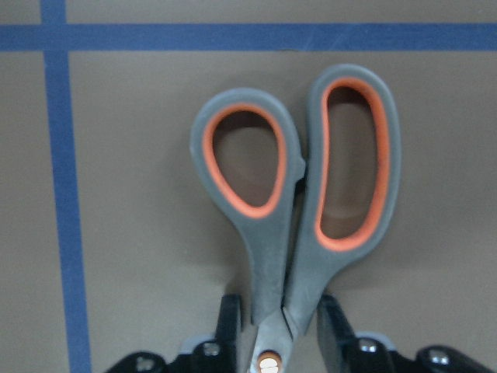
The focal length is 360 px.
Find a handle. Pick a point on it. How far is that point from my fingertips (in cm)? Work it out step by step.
Where the fingertips would meet: pixel (277, 317), depth ≈ 16.0 cm
Handle: pixel (321, 256), depth ≈ 14.2 cm
Ahead = object depth − fingertip depth = 14.2 − 16.0 = -1.8 cm
Right of the fingertips ≈ 1.6 cm
Down from the fingertips ≈ -3.1 cm
Total distance = √(ahead² + right² + down²) = √((-1.8)² + 1.6² + (-3.1)²) = 3.9 cm
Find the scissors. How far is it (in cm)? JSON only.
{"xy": [283, 305], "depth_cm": 14.9}
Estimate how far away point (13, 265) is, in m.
0.155
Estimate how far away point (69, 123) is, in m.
0.145
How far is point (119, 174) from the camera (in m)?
0.148
